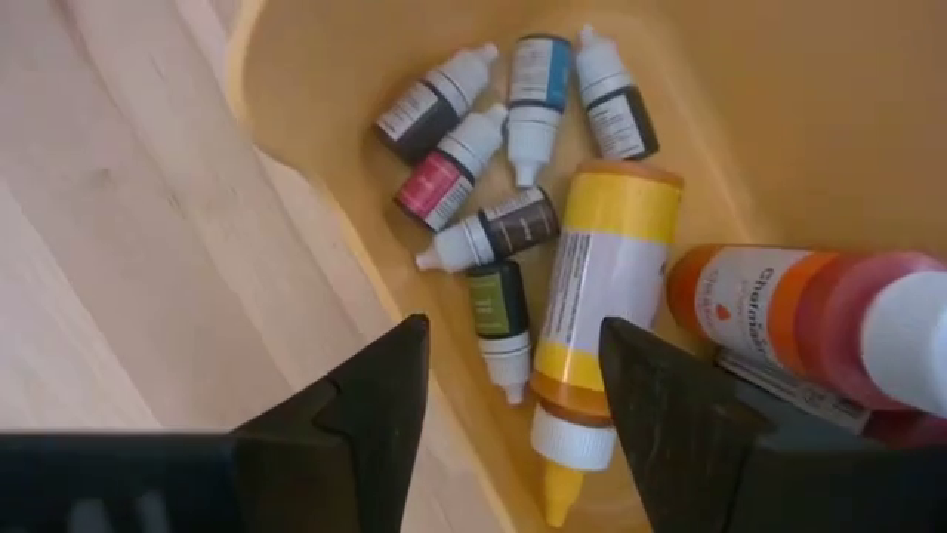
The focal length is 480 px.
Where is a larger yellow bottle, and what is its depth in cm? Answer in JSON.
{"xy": [623, 200], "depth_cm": 13.9}
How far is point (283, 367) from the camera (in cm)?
17.6
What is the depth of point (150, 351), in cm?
17.5
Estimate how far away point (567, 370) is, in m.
0.144
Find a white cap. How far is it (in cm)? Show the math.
Location: (906, 317)
Edge pixels: (904, 277), (904, 401)
Size in pixels = 401 - 277 = 124 px
Physical size: about 2.3 cm
Depth = focal length * physical size / size in pixels = 480 * 2.3 / 124 = 8.9 cm
